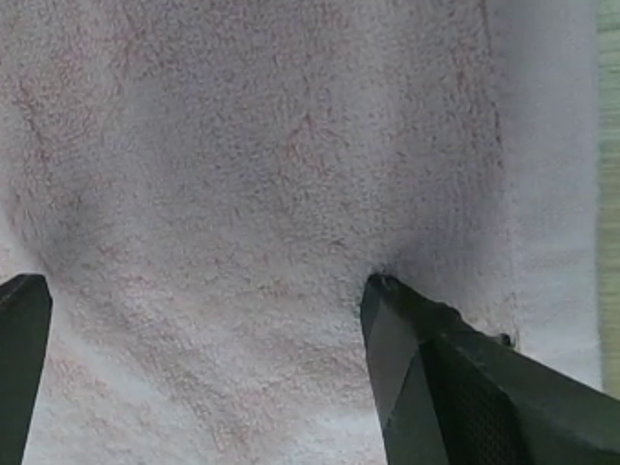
Input: Along the gripper's forward direction, how far do the fingertips have left to the towel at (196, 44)? A rough figure will do. Answer in a sentence.
Output: I'd say 2 cm.
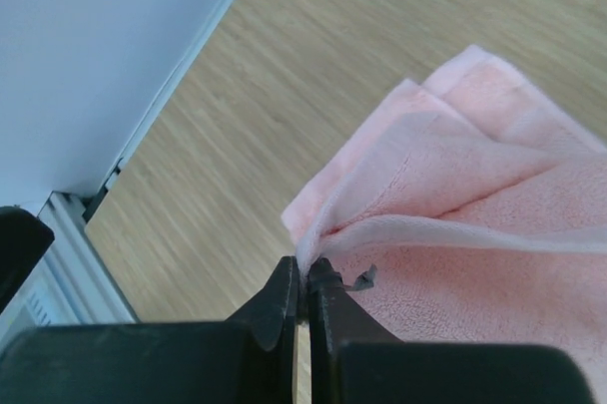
Input: Along the gripper's forward direction, how far do the fingertips have left to the large plain salmon-pink terry towel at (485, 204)? A rough figure will do. Answer in a sentence.
Output: I'd say 7 cm.
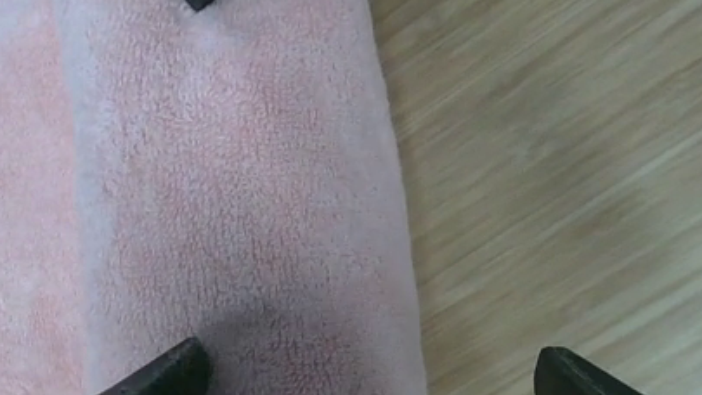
Input: Along the gripper's forward direction, how far do the fingertips have left to the large plain salmon-pink terry towel at (221, 137)? A rough figure will do. Answer in a sentence.
Output: I'd say 4 cm.
